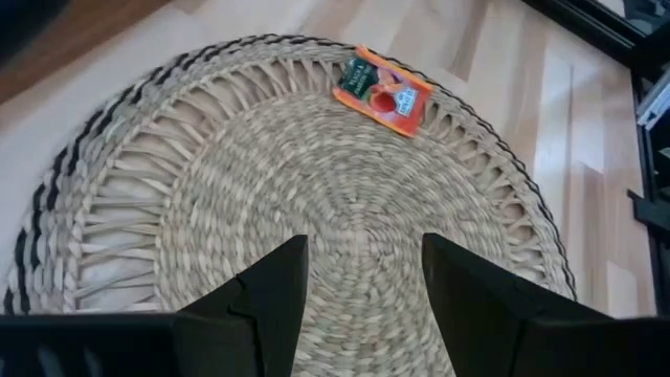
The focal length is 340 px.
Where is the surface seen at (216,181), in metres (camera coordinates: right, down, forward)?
(-0.077, -0.007, 0.215)

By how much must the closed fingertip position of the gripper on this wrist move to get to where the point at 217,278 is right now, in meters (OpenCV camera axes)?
(-0.078, 0.030, 0.083)

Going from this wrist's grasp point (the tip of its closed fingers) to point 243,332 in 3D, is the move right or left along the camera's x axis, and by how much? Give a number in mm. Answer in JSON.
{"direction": "left", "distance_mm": 25}

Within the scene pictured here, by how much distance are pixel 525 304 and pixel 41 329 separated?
71 mm

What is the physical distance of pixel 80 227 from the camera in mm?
180

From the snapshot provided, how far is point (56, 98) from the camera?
0.681 ft

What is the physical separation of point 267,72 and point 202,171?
9.7 cm

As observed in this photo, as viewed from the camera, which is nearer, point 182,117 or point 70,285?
point 70,285

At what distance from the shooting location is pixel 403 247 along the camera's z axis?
23.8 centimetres

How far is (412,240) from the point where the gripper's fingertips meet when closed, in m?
0.141

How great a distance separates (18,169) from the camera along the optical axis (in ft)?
0.611

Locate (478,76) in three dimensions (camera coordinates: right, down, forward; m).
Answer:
(0.147, -0.119, 0.348)

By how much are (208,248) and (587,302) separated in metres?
0.295

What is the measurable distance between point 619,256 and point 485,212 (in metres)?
0.150

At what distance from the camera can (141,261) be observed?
0.602 feet

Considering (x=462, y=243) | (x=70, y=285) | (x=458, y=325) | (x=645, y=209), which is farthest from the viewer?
(x=645, y=209)

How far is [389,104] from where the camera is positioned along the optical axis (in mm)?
281

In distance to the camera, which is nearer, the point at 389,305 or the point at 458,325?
the point at 458,325

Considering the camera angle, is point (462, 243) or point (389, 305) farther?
point (462, 243)

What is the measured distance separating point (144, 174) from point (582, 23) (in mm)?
549

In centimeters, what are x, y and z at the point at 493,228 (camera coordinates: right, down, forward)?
(12.4, 2.9, 26.9)

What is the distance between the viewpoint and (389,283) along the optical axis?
0.224 metres

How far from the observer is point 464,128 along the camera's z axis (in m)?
0.304

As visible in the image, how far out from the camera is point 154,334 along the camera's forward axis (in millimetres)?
34

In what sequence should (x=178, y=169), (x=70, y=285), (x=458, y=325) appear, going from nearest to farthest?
(x=458, y=325) → (x=70, y=285) → (x=178, y=169)

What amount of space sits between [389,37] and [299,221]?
0.215 m

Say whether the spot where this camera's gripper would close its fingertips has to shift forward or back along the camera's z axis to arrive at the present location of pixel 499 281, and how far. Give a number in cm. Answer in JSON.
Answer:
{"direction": "back", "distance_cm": 3.8}
